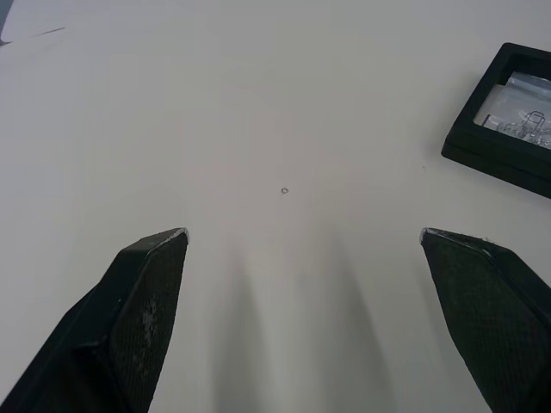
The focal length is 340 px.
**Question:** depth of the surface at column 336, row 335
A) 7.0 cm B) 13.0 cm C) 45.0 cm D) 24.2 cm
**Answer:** B

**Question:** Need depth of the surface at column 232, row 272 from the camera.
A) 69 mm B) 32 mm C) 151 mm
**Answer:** C

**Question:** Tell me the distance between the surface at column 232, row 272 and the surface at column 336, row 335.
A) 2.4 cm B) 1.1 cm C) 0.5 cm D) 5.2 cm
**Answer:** D

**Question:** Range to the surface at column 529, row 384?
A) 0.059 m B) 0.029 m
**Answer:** A

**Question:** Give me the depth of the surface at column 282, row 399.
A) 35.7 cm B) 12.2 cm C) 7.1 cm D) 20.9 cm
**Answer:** B

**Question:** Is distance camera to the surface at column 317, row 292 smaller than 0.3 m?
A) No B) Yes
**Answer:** B

